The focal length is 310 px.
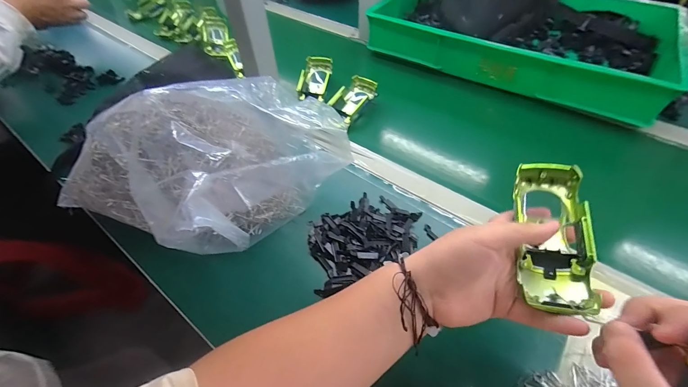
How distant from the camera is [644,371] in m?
0.181

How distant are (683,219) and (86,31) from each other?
1.756 meters

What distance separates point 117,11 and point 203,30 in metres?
0.695

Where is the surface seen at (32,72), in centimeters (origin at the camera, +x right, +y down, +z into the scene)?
(-69.2, -26.9, 68.7)

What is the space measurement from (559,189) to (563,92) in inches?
13.42

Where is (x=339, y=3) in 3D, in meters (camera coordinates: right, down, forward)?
(-0.013, -0.562, 0.917)

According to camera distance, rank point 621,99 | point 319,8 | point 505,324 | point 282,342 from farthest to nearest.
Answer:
point 319,8
point 621,99
point 505,324
point 282,342

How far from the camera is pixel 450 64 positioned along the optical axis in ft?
2.021

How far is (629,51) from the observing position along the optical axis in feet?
2.079

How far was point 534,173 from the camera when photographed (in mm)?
300

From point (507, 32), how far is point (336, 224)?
1.945 ft

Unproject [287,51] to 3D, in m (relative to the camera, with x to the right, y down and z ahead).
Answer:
(-0.141, -0.357, 0.776)

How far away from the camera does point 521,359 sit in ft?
1.007

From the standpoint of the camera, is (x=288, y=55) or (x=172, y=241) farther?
(x=288, y=55)

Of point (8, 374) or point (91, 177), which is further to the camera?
point (8, 374)

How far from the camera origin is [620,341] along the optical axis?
0.197 metres

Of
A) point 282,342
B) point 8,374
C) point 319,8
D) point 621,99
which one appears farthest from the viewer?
point 319,8

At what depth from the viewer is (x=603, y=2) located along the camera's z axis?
2.209ft

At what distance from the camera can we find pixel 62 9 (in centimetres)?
65.7

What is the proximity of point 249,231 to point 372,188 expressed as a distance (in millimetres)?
177

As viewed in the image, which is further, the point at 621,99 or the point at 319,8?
the point at 319,8

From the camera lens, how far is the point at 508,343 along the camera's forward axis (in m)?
0.320

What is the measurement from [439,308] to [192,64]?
0.581 metres
